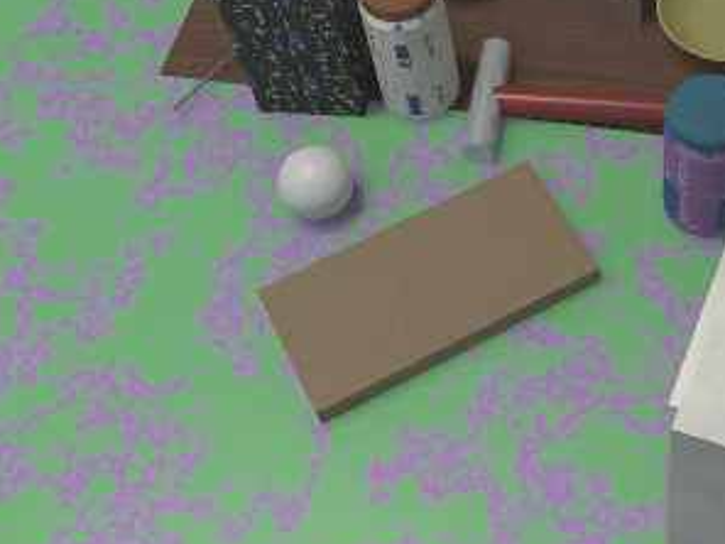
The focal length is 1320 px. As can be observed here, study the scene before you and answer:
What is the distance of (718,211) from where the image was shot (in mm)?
947

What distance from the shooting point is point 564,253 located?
977 mm

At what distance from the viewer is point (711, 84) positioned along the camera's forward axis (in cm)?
90.4

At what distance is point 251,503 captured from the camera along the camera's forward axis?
3.101ft

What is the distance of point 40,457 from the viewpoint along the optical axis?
995 millimetres

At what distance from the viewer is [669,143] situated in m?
0.91

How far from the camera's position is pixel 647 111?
1026mm
